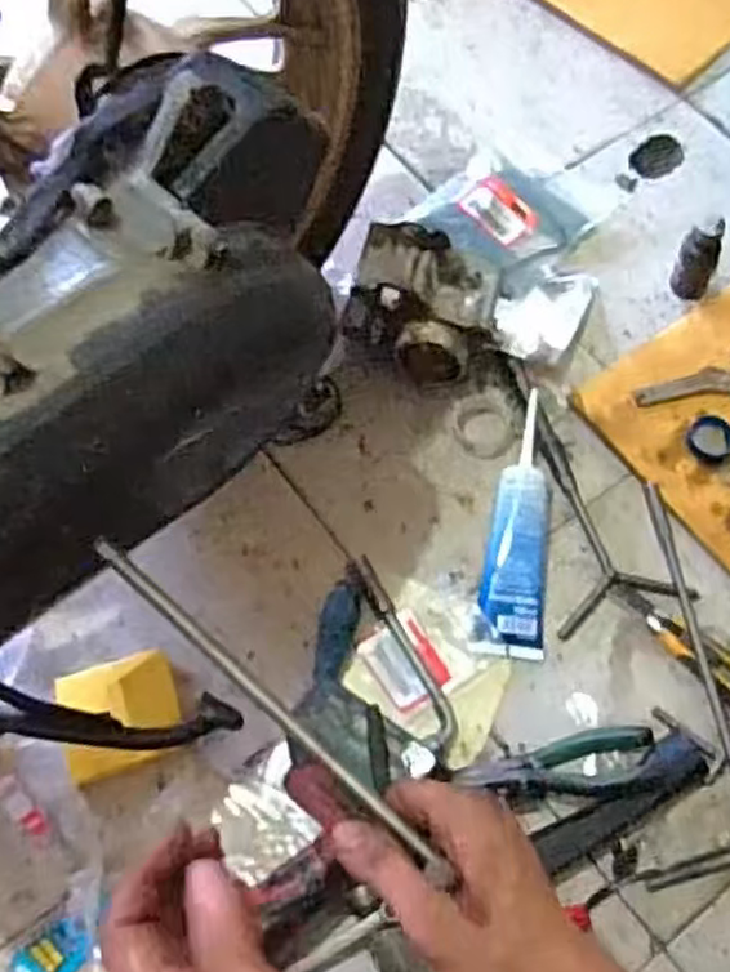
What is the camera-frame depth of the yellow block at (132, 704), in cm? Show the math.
Edges: (64, 747), (181, 713)
Actual span parallel to the image plane ≈ 9.5 cm
Span in the image = √((181 − 64)² + (747 − 713)²) = 122 px
Focal length ≈ 950 px
Depth = focal length × actual span / span in the image = 950 × 9.5 / 122 = 74.0 cm
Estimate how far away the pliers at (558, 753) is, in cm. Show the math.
Edges: (449, 778), (656, 741)
Actual span parallel to the image plane ≈ 16.1 cm
Span in the image = √((656 − 449)² + (778 − 741)²) = 210 px
Depth = focal length × actual span / span in the image = 950 × 16.1 / 210 = 72.8 cm
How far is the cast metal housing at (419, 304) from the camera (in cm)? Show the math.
Edges: (419, 223), (419, 385)
Actual span parallel to the image plane ≈ 14.0 cm
Span in the image = 385 − 223 = 162 px
Depth = focal length × actual span / span in the image = 950 × 14.0 / 162 = 82.1 cm
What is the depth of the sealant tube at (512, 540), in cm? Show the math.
Edges: (534, 388), (521, 659)
Actual span parallel to the image plane ≈ 23.0 cm
Span in the image = √((534 − 521)² + (659 − 388)²) = 271 px
Depth = focal length × actual span / span in the image = 950 × 23.0 / 271 = 80.6 cm
